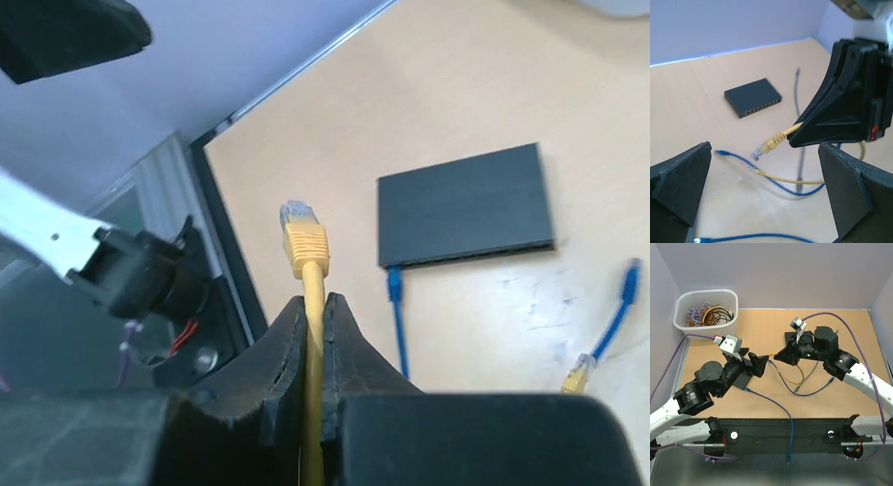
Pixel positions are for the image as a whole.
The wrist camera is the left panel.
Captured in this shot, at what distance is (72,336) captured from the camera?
65.3 centimetres

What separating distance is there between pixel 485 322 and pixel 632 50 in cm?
30.1

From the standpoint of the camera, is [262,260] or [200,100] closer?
[262,260]

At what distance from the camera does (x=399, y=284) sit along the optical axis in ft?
1.490

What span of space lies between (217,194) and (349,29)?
0.963 feet

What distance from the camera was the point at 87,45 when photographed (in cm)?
16.6

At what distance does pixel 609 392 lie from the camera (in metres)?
0.351

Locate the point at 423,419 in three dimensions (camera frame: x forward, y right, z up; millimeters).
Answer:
(33, 7, -12)

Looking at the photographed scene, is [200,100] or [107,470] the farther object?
[200,100]

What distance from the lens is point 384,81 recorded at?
582 millimetres

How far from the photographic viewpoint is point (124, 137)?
71.1 cm

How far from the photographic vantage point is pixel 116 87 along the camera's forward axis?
2.132 ft

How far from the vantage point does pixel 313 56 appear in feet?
2.233

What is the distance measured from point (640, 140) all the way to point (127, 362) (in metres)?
0.586

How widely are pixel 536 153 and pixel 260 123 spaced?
0.372 metres

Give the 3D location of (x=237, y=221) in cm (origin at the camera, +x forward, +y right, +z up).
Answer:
(60.1, -10.9, 2.6)

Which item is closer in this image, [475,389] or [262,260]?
[475,389]
